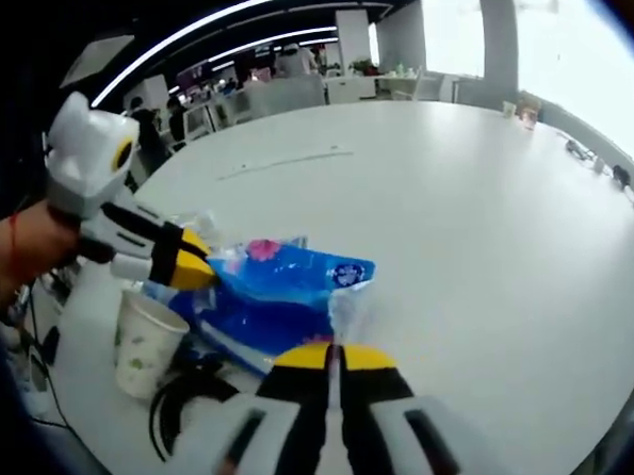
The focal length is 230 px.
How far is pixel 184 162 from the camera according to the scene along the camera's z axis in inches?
25.81

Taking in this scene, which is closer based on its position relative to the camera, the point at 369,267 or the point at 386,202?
the point at 369,267

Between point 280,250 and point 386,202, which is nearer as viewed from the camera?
point 280,250

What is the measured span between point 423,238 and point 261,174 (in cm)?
31.5

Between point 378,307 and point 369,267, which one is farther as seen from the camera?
point 378,307

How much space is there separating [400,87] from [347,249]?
3.18 m

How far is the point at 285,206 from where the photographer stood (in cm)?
31.2

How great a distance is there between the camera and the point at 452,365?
12.5 cm

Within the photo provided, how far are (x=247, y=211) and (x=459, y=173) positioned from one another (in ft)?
1.15

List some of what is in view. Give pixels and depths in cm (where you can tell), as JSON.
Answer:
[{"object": "pack", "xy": [285, 292], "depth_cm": 16.0}, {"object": "paper cup", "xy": [146, 345]}]

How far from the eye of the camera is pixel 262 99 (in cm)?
111.1

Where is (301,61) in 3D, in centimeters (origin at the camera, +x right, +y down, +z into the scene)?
(-21.5, -195.2, 189.7)

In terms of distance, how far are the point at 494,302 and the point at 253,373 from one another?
220mm

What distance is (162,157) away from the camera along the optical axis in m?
2.69

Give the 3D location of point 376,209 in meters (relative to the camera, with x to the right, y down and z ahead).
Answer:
(0.074, -0.036, 0.272)

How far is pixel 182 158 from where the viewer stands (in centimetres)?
71.8

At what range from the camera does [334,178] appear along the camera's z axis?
34.5 cm

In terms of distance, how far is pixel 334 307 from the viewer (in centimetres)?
13.8
